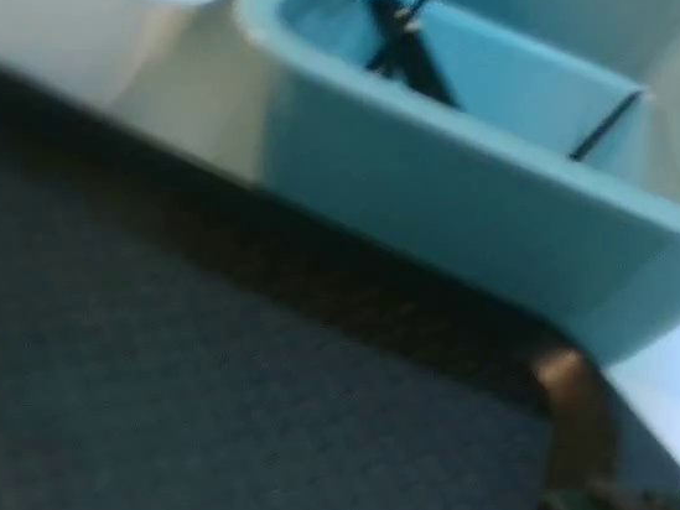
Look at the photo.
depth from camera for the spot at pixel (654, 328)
0.440 metres.
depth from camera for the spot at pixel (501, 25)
0.640 metres.
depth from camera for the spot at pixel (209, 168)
0.456 metres.
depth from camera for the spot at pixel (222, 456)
0.368 metres.
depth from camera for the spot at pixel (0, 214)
0.415 metres.
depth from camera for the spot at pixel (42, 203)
0.425 metres.
